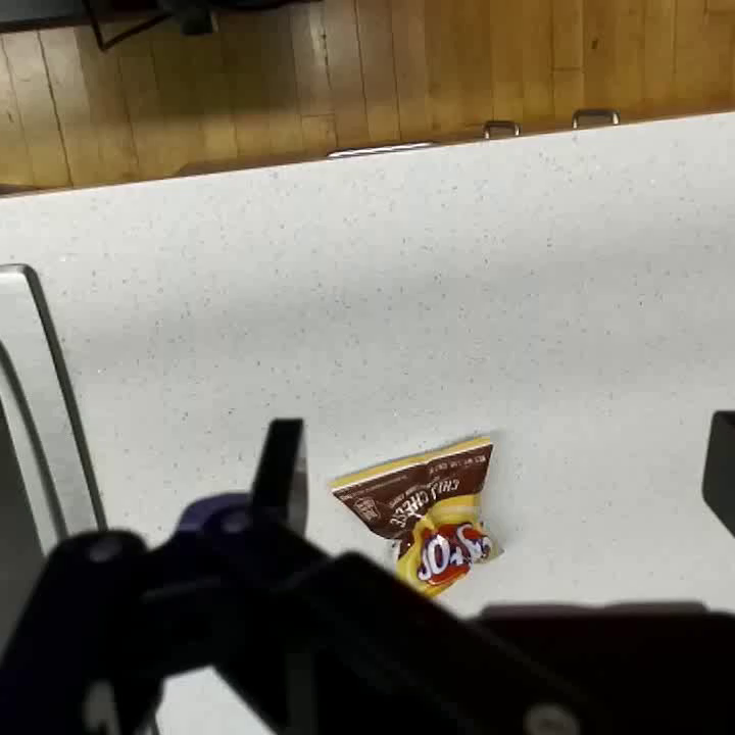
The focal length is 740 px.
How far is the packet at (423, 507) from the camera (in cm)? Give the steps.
Physical size: about 10.3 cm
Opposite edges: (408, 456), (448, 586)
Apparent size = sqrt((448 - 408)^2 + (586 - 456)^2) = 136 px
Depth = focal length * physical size / apparent size = 740 * 10.3 / 136 = 56.0 cm
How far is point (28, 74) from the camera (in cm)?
124.2
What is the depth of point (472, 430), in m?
0.586
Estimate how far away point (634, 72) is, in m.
1.385
